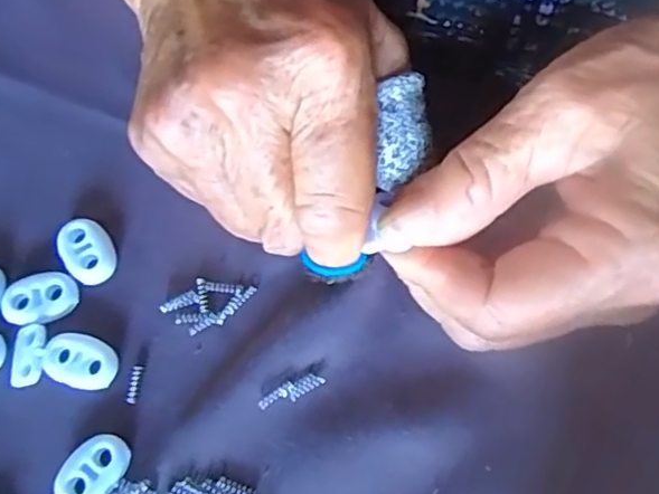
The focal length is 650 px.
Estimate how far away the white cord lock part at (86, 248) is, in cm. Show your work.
Edge pixels: (86, 218), (86, 285)
Real span ~ 2.2 cm
Apparent span = 285 - 218 = 67 px
Depth = focal length * real span / apparent span = 650 * 2.2 / 67 = 21.3 cm
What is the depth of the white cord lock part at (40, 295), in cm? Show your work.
Edge pixels: (1, 302), (79, 295)
Real span ~ 2.5 cm
Apparent span = sqrt((79 - 1)**2 + (302 - 295)**2) = 78 px
Depth = focal length * real span / apparent span = 650 * 2.5 / 78 = 20.8 cm
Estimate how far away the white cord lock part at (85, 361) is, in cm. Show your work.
Edge pixels: (41, 361), (119, 361)
Real span ~ 2.3 cm
Apparent span = 119 - 41 = 78 px
Depth = focal length * real span / apparent span = 650 * 2.3 / 78 = 19.2 cm
